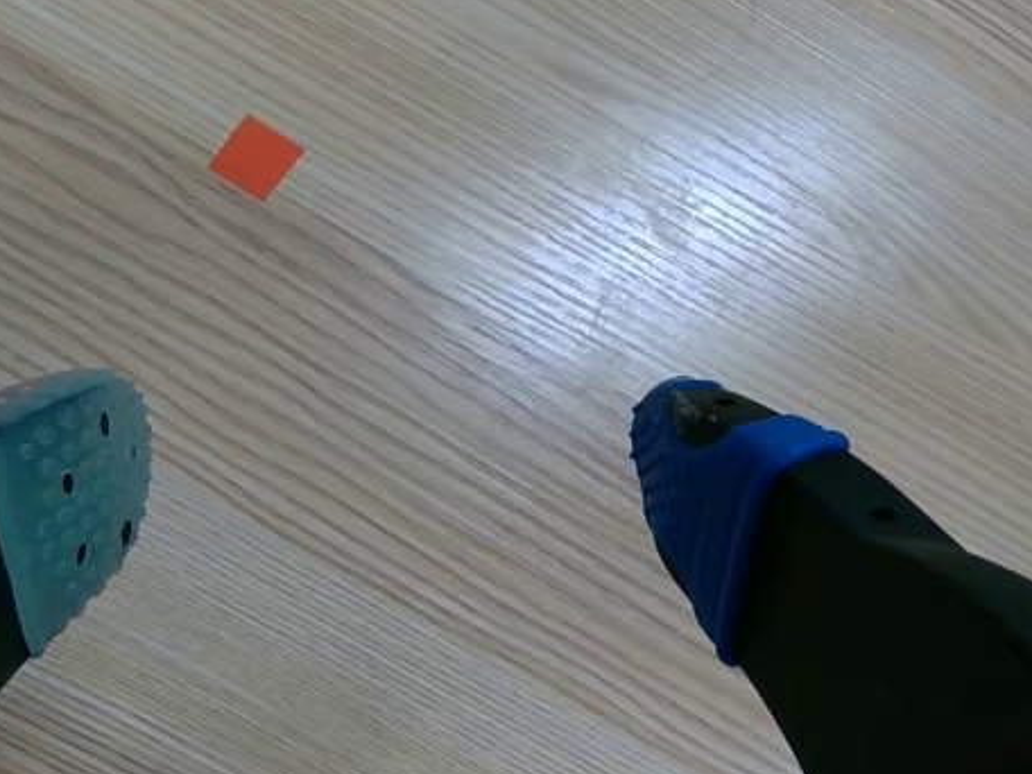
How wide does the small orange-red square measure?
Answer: 0.8 in
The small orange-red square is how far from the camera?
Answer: 10.1 in
